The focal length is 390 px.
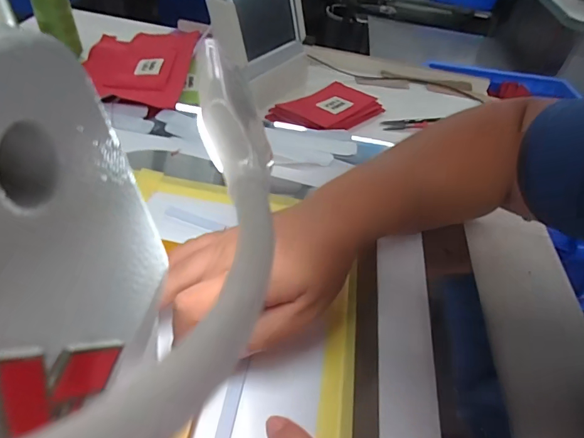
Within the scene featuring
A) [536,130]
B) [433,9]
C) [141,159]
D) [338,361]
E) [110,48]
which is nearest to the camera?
[338,361]

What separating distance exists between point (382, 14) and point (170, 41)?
1.73 metres

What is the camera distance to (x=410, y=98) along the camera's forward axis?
699mm

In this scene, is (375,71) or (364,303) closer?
(364,303)

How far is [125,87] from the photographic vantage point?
55.4 centimetres

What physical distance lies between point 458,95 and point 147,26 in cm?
58.6

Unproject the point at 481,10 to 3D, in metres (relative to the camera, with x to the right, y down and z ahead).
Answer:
(1.129, -1.241, 2.318)

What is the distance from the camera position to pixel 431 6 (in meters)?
2.34

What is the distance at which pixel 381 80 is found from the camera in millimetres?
687

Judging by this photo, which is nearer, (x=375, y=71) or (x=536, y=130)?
(x=536, y=130)

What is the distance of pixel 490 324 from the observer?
0.40 m

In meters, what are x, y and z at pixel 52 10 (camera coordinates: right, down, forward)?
(-0.333, -0.291, 0.555)

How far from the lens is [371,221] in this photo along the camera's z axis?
313mm

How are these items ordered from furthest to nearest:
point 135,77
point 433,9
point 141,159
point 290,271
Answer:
1. point 433,9
2. point 135,77
3. point 141,159
4. point 290,271

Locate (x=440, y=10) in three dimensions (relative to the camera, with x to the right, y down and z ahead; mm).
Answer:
(873, -1228, 2299)

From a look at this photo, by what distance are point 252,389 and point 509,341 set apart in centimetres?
25.8

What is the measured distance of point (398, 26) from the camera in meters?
2.06

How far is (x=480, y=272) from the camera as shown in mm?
413

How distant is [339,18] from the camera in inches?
98.35

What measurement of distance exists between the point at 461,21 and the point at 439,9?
20.0cm

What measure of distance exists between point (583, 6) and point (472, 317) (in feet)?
6.97

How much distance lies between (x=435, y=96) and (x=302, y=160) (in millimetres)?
381
